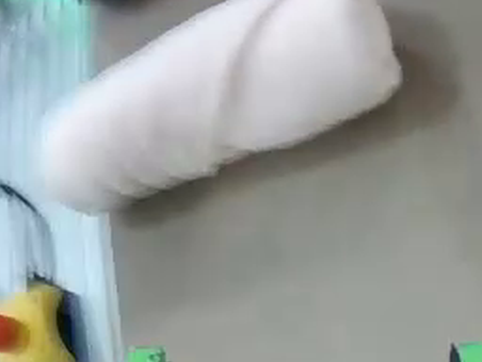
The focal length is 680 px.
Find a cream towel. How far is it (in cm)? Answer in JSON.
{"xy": [292, 59], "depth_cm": 32.1}
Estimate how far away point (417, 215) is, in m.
0.340
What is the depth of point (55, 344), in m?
0.589
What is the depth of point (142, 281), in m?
0.416
